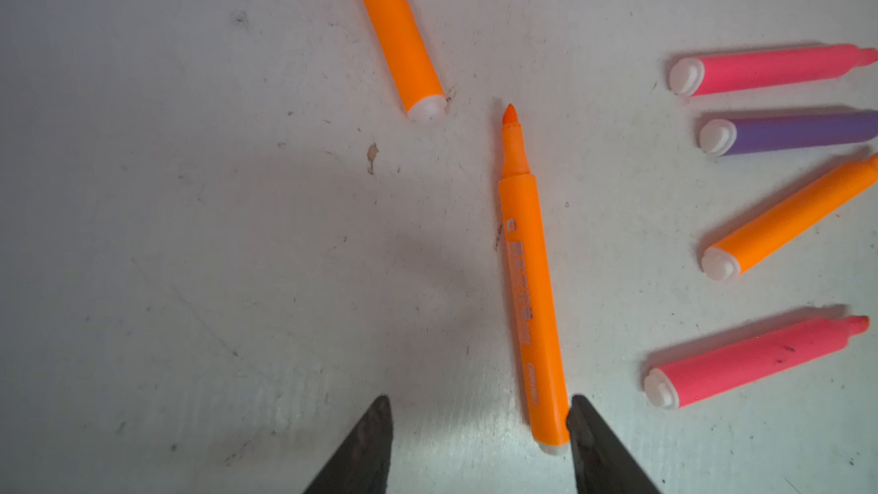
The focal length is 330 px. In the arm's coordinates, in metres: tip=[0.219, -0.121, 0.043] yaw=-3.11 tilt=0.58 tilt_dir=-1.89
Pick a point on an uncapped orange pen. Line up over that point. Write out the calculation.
Uncapped orange pen: pixel (531, 296)
Going straight down, the gripper lands at: (456, 376)
Error right in the picture ≈ 0.026 m
Error up in the picture ≈ 0.029 m
Picture right, in the arm's axes = (cos(yaw), sin(yaw)) = (cos(-3.11), sin(-3.11)) = (-1.000, -0.032)
Picture up, in the arm's axes = (-sin(yaw), cos(yaw)) = (0.032, -1.000)
Move = error right × picture right + error up × picture up = 0.026 × (-1.000, -0.032) + 0.029 × (0.032, -1.000) = (-0.025, -0.030) m
Goal = tip + move = (0.219, -0.121) + (-0.025, -0.030) = (0.194, -0.151) m
Distance to move = √((-0.025)² + (-0.030)²) = 0.039 m
Lined up before the move (within 0.02 m)? 0.039 ≥ 0.02, so no
